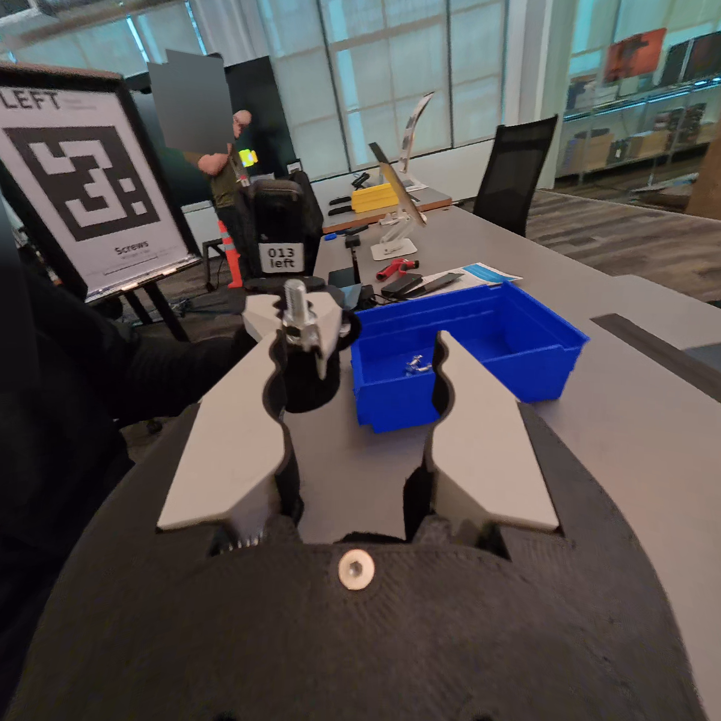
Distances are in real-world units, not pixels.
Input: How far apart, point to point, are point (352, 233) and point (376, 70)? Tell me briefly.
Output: Straight line: 12.9 feet.
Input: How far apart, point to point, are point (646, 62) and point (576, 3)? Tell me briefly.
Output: Straight line: 3.6 feet.
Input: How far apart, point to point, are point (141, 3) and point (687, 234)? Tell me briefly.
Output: Straight line: 19.5 feet.
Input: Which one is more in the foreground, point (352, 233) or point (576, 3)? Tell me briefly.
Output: Closer: point (352, 233)
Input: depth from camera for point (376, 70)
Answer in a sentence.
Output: It's 13.0 feet away.
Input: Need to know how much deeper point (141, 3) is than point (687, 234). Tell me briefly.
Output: By about 3.6 feet.
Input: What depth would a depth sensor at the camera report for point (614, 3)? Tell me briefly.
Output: Close to 11.6 feet.
